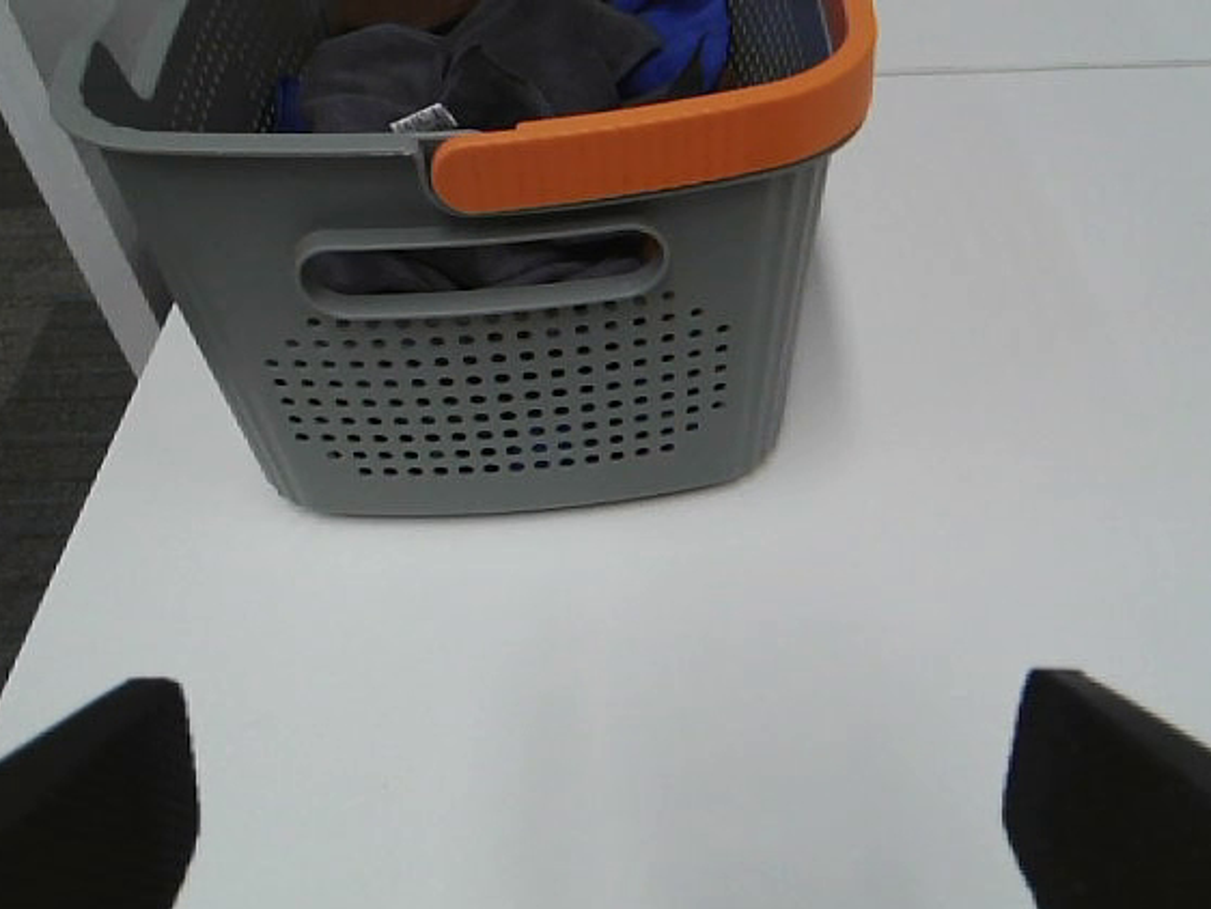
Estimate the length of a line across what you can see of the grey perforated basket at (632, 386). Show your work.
Physical size: about 25.0 cm
Opposite edges: (123, 197), (783, 397)
Apparent size = sqrt((783 - 123)^2 + (397 - 197)^2) = 690 px
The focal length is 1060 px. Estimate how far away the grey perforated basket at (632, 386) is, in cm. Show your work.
Distance from the camera = focal length * physical size / apparent size = 1060 * 25.0 / 690 = 38.4 cm
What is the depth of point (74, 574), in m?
0.448
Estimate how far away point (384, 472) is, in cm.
43.0
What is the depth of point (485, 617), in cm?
42.5
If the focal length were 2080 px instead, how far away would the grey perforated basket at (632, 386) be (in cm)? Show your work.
Distance from the camera = focal length * physical size / apparent size = 2080 * 25.0 / 690 = 75.4 cm
